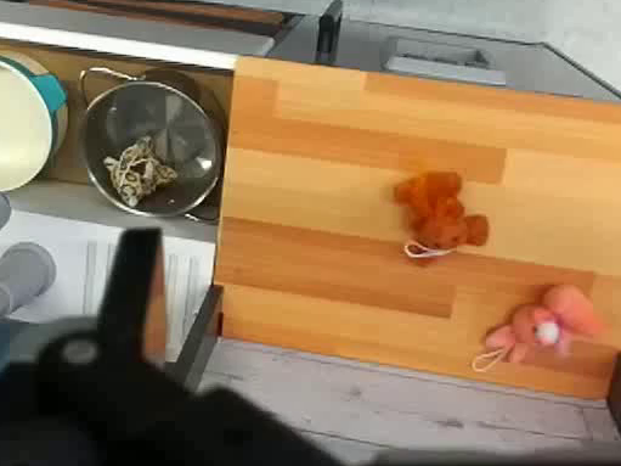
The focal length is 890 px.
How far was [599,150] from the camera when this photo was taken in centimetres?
69.7

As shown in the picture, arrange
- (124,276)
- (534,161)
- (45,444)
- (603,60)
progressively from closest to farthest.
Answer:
1. (45,444)
2. (124,276)
3. (534,161)
4. (603,60)

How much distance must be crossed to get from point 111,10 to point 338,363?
509 mm

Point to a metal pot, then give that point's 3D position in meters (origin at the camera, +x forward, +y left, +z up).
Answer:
[182, 139], at (0.840, 0.122, 0.089)

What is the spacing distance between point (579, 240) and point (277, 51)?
0.295 meters

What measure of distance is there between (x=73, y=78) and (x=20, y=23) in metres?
0.070

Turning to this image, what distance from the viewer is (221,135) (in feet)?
2.647

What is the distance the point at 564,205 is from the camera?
2.345 feet

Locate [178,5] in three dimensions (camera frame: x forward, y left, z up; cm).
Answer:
(116.6, 17.8, 30.4)

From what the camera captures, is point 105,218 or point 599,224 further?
point 105,218

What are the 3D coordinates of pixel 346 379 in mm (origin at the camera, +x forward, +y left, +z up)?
(758, -29, -120)

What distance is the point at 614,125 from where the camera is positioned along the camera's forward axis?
69.0cm

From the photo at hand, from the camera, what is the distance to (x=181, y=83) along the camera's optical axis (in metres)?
0.808

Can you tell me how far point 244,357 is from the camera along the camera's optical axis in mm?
772

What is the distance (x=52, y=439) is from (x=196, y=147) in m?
0.740

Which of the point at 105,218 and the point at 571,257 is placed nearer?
the point at 571,257

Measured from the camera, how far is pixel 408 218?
73.9 centimetres

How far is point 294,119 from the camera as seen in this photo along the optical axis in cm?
72.6

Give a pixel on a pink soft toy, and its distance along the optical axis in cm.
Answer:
[541,325], 71.3 cm
